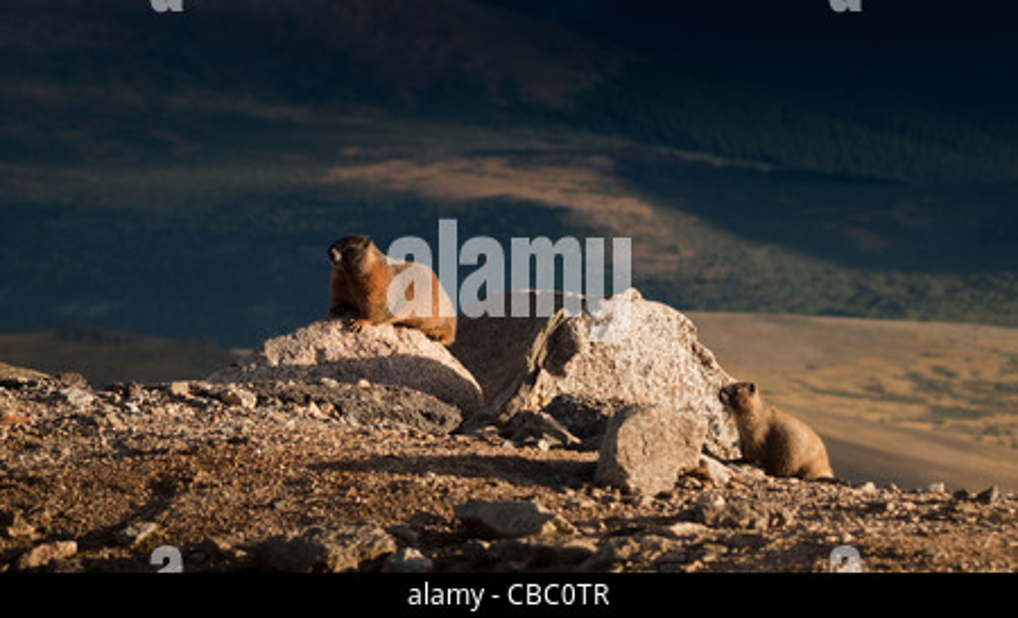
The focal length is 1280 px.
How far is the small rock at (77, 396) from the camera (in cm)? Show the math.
Opposite edges: (59, 392), (93, 402)
True size ≈ 30.8 cm
Size in pixels = sqrt((93 - 59)^2 + (402 - 392)^2) = 35 px
Distance = focal length * true size / size in pixels = 1280 * 30.8 / 35 = 1126.4 cm
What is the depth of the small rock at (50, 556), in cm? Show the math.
Opposite edges: (17, 561), (78, 546)
True size ≈ 38.2 cm
Size in pixels = sqrt((78 - 17)^2 + (561 - 546)^2) = 63 px
Distance = focal length * true size / size in pixels = 1280 * 38.2 / 63 = 776.1 cm
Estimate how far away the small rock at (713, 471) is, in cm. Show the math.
Opposite edges: (698, 457), (730, 480)
True size ≈ 30.5 cm
Size in pixels = sqrt((730 - 698)^2 + (480 - 457)^2) = 39 px
Distance = focal length * true size / size in pixels = 1280 * 30.5 / 39 = 1001.0 cm
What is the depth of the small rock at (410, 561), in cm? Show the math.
Opposite edges: (383, 561), (432, 561)
True size ≈ 27.1 cm
Size in pixels = 432 - 383 = 49 px
Distance = focal length * true size / size in pixels = 1280 * 27.1 / 49 = 707.9 cm
